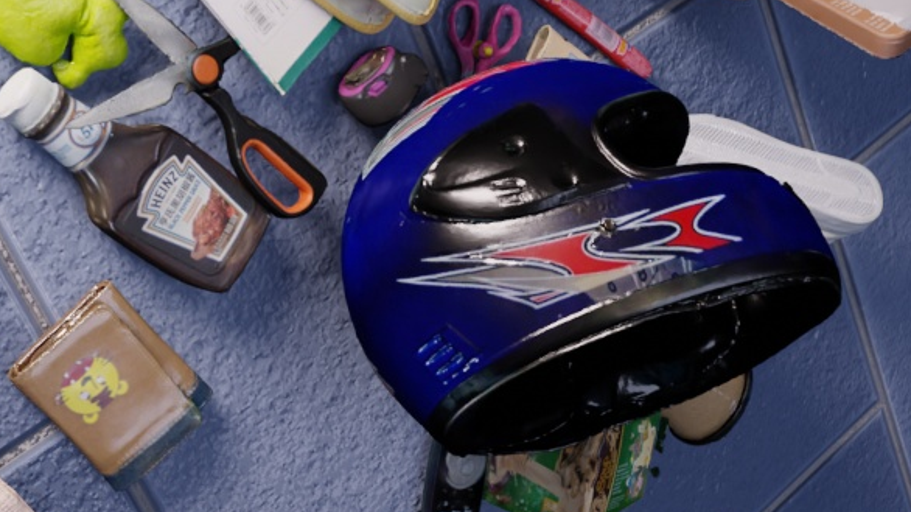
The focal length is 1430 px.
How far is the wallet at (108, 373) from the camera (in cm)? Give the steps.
Endpoints: (53, 324), (169, 448)
Physical span ≈ 11.1 cm
Apparent span = √((169 − 53)² + (448 − 324)²) = 170 px
Depth = focal length × physical span / apparent span = 1430 × 11.1 / 170 = 93.4 cm
